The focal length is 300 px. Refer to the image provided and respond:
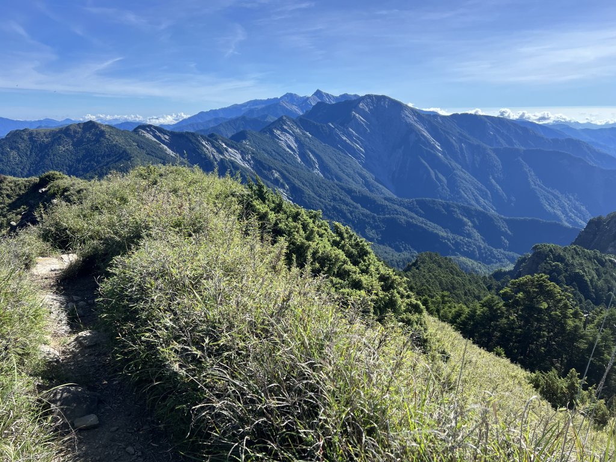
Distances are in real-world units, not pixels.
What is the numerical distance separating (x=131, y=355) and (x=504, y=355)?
35.6 metres

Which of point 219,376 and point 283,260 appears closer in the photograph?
point 219,376

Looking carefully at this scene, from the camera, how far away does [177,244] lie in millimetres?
5969

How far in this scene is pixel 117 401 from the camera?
4168 millimetres

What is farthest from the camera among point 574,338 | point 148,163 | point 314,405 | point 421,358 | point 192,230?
point 574,338

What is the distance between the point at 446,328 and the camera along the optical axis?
79.4ft

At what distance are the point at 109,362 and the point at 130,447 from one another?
65.0 inches

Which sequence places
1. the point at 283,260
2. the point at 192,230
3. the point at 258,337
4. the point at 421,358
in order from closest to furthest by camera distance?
the point at 258,337, the point at 421,358, the point at 192,230, the point at 283,260

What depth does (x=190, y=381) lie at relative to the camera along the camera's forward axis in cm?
331

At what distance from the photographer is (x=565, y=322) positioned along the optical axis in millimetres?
31578

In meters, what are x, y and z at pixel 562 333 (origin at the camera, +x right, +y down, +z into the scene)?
(26.76, 10.77, 32.03)

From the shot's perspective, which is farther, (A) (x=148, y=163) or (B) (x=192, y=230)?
(A) (x=148, y=163)

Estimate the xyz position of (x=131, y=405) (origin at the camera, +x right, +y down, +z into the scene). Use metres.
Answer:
(-2.37, 2.35, 4.10)

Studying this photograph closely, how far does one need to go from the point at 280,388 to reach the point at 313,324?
0.79m

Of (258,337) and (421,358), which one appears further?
(421,358)

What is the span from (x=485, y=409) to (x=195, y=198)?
7730 mm

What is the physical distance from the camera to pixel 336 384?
288 centimetres

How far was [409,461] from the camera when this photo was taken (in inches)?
92.6

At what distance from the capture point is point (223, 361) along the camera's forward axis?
10.9 ft

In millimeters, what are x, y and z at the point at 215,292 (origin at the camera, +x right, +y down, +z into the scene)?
(-1252, 831, 4109)

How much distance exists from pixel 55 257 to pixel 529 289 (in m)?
39.9

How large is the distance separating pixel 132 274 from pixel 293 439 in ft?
11.5

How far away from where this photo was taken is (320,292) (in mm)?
4910
